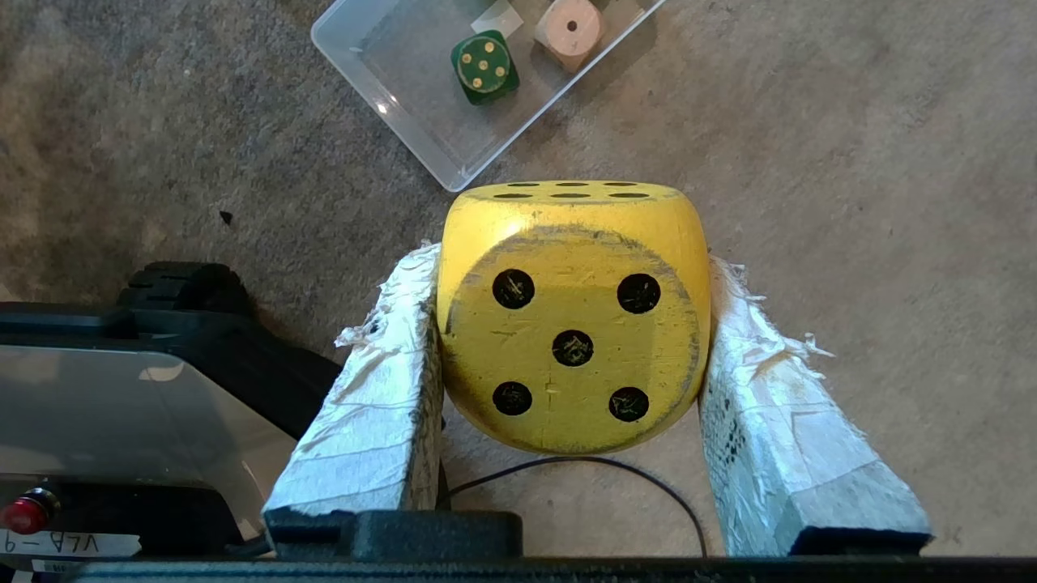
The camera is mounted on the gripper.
From where this photo was taken, how far away is the dark green die (inches)? Just the number. 17.7
Ignore everything else; how wide is the dark green die (inches)? Just the number. 1.9
